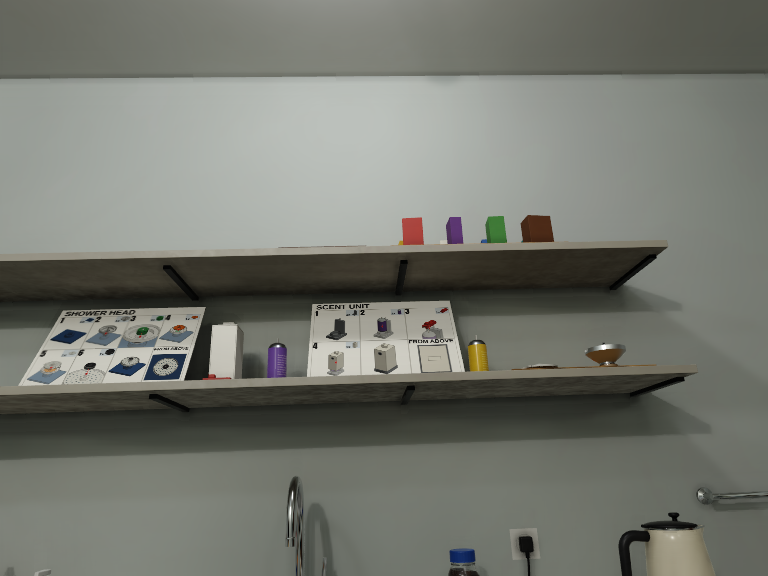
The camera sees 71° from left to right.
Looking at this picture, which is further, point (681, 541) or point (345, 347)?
point (345, 347)

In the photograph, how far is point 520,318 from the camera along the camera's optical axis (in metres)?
1.74

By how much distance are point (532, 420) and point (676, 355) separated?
523 millimetres

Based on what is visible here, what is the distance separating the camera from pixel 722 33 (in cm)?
192.1

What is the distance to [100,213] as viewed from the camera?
1.82 meters

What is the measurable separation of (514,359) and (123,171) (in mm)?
1468

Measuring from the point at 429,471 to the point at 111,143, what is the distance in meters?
1.55

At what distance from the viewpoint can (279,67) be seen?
6.540ft

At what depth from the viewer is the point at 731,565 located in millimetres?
1517

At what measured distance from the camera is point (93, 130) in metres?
1.93

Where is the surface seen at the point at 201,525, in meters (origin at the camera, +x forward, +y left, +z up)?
(1.506, 0.508, -0.661)

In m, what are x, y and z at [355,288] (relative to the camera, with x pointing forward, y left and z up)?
(1.713, 0.090, -0.002)

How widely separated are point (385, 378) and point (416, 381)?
77 mm

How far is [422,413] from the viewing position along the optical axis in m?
1.63

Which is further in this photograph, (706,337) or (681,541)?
(706,337)

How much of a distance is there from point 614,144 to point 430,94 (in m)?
0.70

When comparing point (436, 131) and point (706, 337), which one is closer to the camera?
point (706, 337)

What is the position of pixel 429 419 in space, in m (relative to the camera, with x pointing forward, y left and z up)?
(1.626, -0.137, -0.395)

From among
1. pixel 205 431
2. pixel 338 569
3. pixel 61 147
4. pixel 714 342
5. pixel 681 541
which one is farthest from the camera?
pixel 61 147

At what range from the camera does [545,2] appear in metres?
1.77

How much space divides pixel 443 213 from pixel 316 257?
0.58 metres

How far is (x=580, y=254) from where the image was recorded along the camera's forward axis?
1520 mm

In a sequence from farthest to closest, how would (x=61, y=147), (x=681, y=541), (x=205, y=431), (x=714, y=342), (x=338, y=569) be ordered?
(x=61, y=147)
(x=714, y=342)
(x=205, y=431)
(x=338, y=569)
(x=681, y=541)
